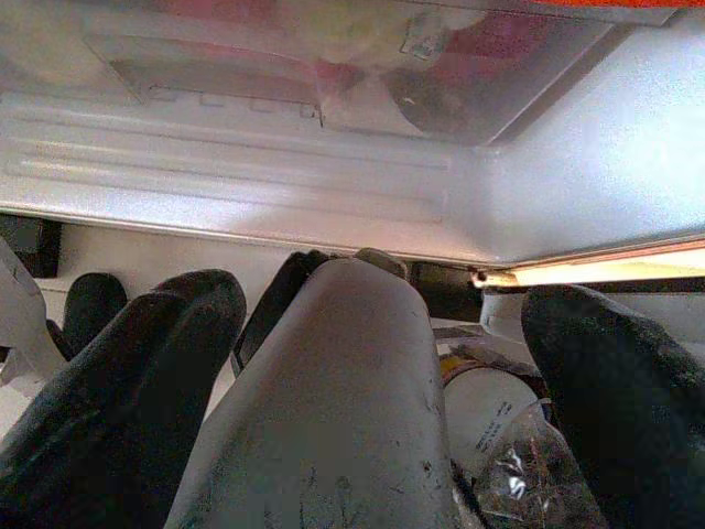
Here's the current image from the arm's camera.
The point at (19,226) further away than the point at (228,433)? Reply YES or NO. YES
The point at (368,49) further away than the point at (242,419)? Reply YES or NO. YES
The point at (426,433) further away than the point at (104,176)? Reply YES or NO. NO
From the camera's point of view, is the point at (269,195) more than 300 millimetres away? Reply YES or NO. YES
